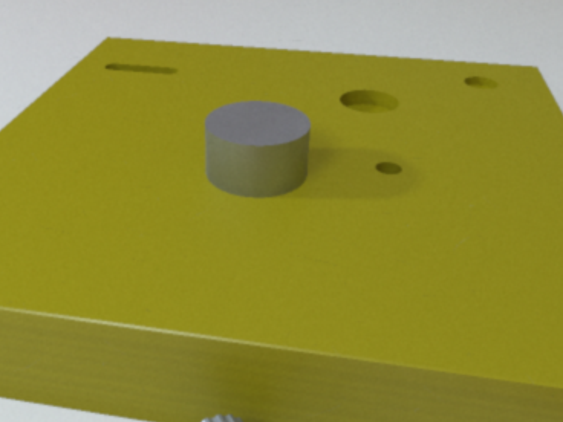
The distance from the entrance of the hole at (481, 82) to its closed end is 0.4 centimetres.
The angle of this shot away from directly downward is 58 deg.
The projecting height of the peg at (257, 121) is 1.9 centimetres.
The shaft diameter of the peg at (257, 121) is 3.5 centimetres.
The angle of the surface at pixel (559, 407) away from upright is 0 deg.
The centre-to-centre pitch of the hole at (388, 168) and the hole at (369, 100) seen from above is 6.0 centimetres.
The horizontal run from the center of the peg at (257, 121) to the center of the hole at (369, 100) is 8.0 centimetres.
